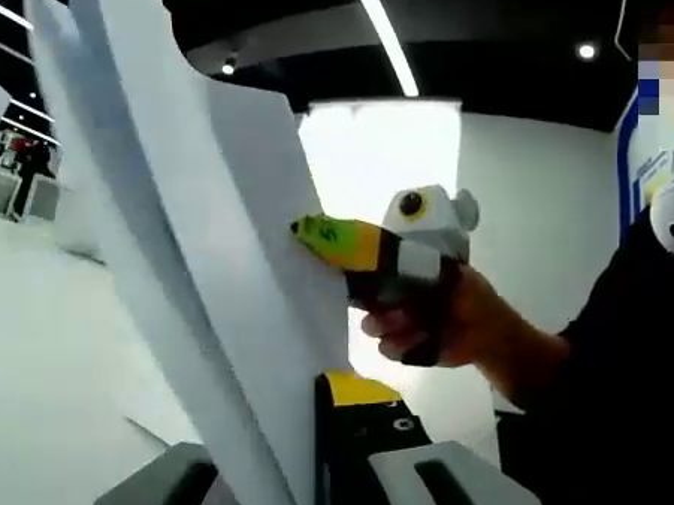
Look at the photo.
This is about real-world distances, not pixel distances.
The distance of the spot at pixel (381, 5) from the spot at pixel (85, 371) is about 2.3 m.
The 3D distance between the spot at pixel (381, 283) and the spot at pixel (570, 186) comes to 2.9 m.
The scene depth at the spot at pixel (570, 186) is 2.2 m.
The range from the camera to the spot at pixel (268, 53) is 2.6 m.
